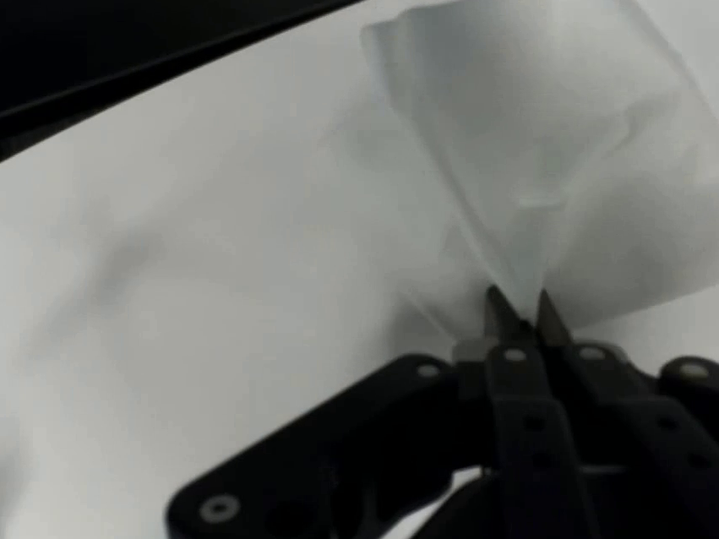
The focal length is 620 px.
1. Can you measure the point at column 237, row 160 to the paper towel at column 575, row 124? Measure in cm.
10.7 cm.
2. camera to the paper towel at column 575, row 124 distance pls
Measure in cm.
16.2 cm.
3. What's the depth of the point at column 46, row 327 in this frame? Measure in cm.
21.5 cm.
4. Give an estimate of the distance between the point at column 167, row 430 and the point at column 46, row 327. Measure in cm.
5.4 cm.
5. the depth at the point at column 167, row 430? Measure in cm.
20.5 cm.
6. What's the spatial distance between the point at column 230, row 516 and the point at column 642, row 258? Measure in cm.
12.6 cm.
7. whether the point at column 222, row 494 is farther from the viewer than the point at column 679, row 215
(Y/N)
N.
